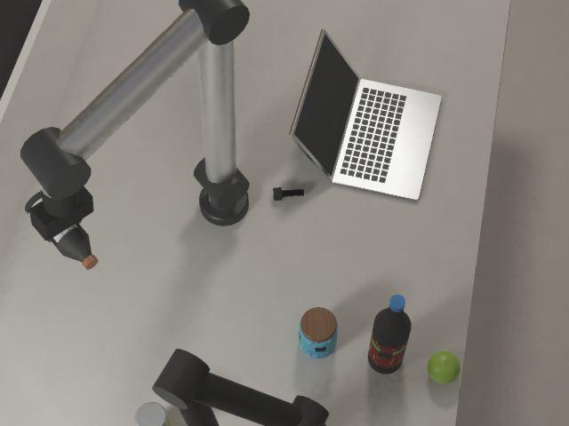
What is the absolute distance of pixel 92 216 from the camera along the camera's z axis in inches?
93.99

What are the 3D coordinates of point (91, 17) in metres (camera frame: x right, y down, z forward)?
(-0.510, -0.517, 2.668)

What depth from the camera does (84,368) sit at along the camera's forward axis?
7.226 ft

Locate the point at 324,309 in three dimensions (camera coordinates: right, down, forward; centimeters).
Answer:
(8.4, 20.5, 215.3)

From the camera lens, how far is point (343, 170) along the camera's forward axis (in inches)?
95.62

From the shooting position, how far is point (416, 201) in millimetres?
2393

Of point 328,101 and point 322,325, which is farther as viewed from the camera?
point 328,101

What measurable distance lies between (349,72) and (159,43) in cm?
83.3

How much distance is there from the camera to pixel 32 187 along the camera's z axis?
7.960 ft

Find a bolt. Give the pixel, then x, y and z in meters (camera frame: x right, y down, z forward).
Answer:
[291,193], at (0.016, -0.047, 2.389)

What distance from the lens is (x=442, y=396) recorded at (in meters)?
2.168

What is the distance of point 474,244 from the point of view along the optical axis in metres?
2.345

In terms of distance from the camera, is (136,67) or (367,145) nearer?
(136,67)

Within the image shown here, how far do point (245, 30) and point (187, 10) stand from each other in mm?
878

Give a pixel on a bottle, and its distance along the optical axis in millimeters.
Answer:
(389, 337), 2023 millimeters

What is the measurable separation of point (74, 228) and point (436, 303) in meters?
0.821

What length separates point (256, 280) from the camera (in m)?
2.304

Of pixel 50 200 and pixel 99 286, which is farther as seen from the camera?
pixel 99 286

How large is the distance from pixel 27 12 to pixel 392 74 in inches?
39.74
